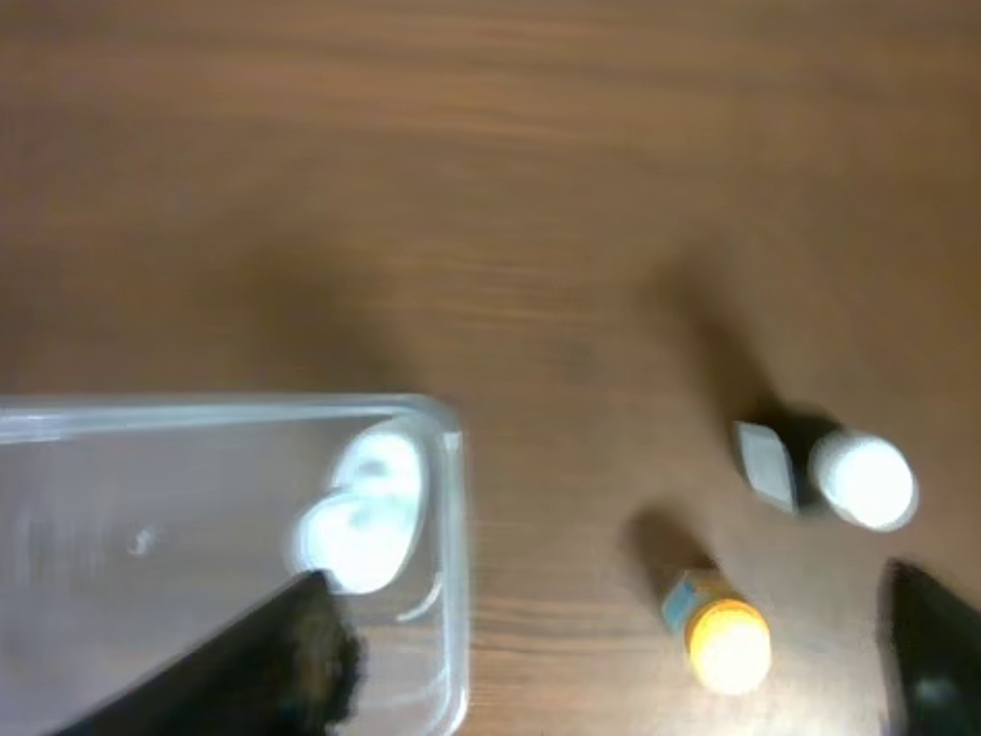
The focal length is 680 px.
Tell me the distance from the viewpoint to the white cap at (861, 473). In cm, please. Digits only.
25.6
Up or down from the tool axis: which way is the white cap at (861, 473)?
down
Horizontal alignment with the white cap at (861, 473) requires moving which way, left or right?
right
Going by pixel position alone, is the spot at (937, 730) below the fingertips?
yes
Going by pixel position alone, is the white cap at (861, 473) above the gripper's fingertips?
yes
